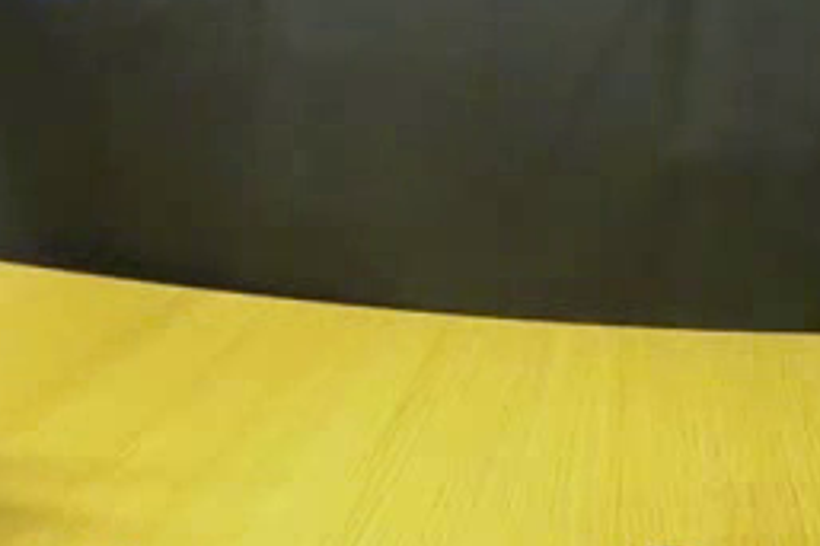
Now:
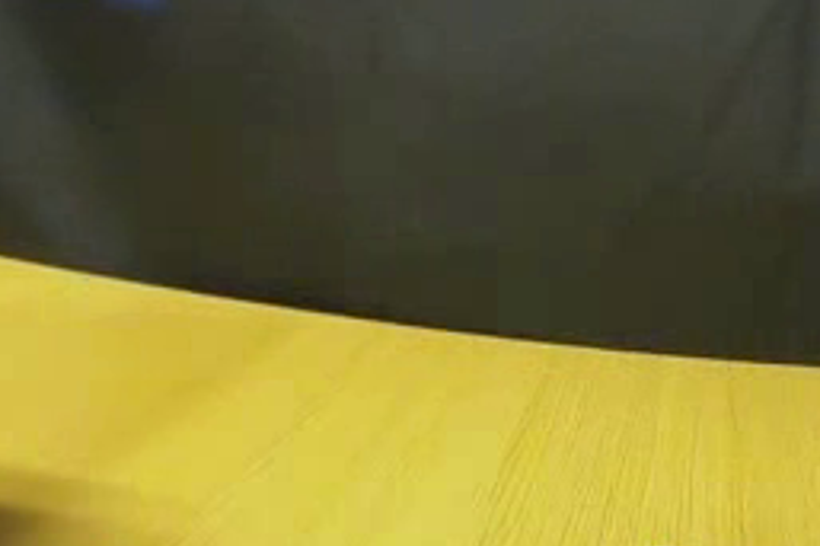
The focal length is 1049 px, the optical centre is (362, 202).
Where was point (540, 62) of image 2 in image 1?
[420, 34]
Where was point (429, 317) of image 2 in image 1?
[323, 291]
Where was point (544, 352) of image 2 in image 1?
[436, 322]
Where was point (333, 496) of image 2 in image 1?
[215, 467]
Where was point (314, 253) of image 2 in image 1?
[207, 232]
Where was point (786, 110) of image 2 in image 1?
[667, 73]
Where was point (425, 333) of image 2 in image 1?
[319, 307]
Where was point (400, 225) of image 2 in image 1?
[289, 200]
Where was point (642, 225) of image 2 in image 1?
[529, 192]
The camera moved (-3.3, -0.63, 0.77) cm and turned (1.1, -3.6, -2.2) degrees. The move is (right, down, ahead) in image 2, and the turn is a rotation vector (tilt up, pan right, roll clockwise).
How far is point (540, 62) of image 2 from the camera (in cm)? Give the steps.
In image 1: (420, 34)
Lens distortion: too large to triangulate
Estimated depth ≈ 72.3 cm
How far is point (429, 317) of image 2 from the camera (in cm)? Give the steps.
In image 1: (323, 291)
Lens distortion: too large to triangulate
Estimated depth ≈ 78.6 cm
